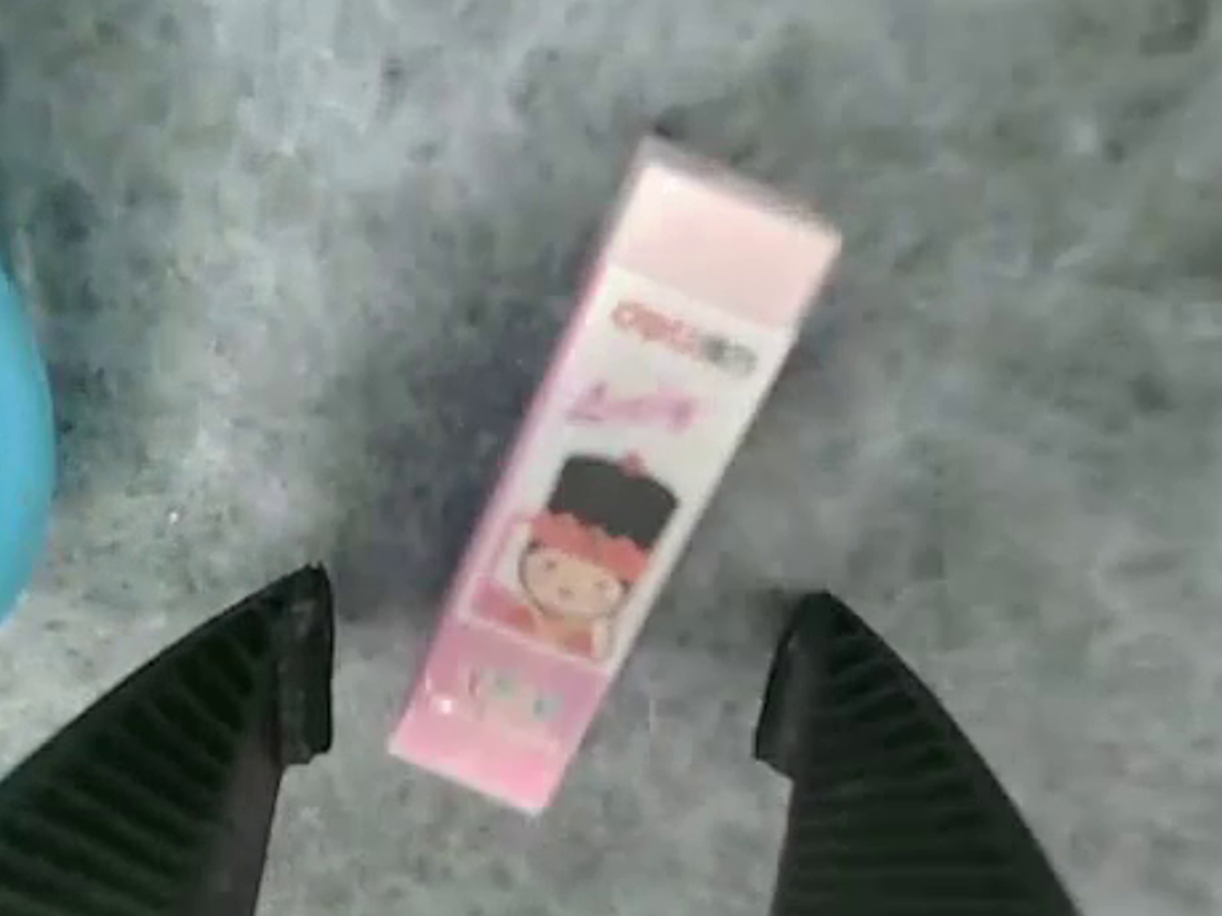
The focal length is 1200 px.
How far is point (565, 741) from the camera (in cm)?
11.2
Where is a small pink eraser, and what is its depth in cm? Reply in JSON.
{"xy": [709, 270], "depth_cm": 9.4}
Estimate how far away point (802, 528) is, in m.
0.120
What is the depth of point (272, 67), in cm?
10.3
